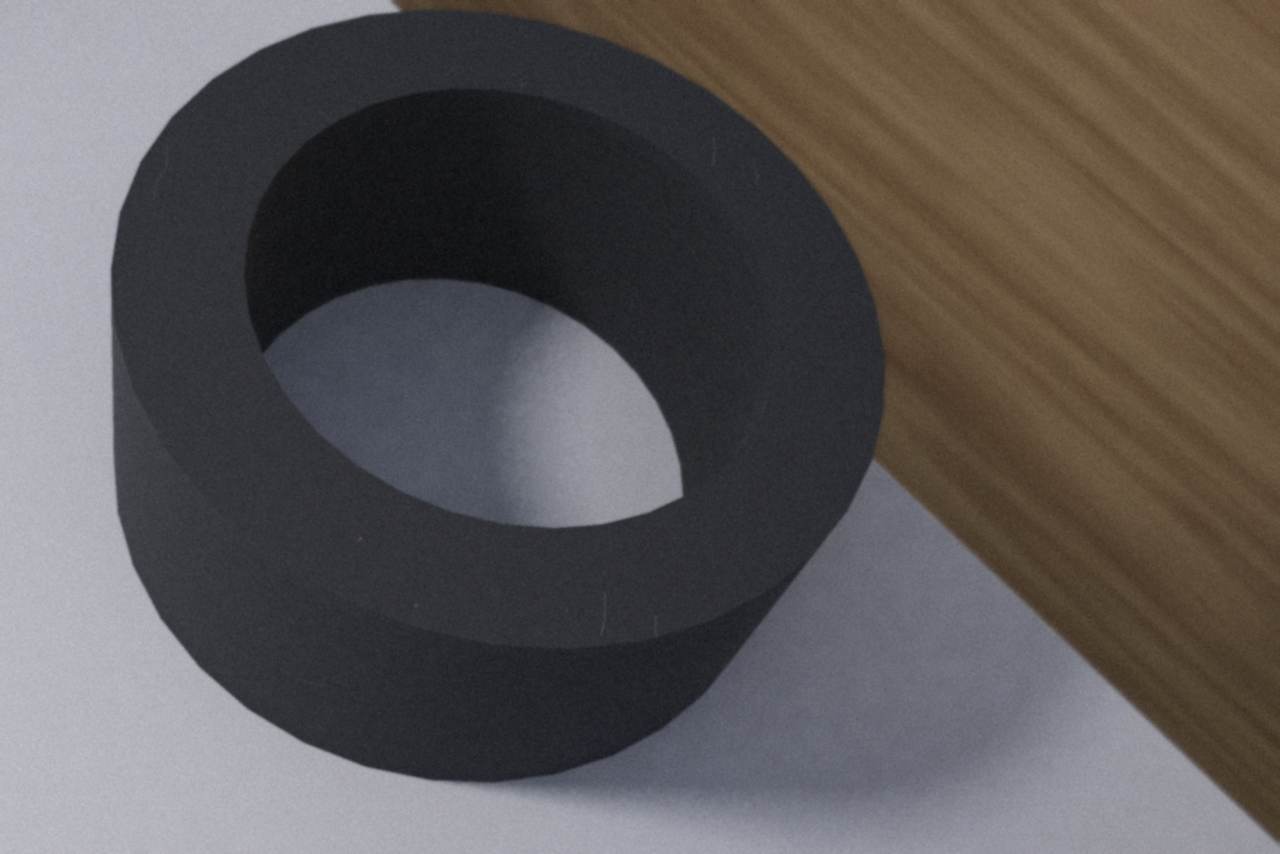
The segment joining the surface at 944,249 and the surface at 553,30 has a length of 46.0cm.
The camera is separated from the surface at 1077,719 by 26.1cm.
Taking depth into account, the surface at 172,393 and the surface at 797,261 are 9.4cm apart.
Along the camera's viewing axis, the surface at 944,249 is 68.1cm out.
The estimated distance from the surface at 763,406 to the surface at 1077,719 is 8.8cm.
The surface at 172,393 is at a depth of 19.3cm.
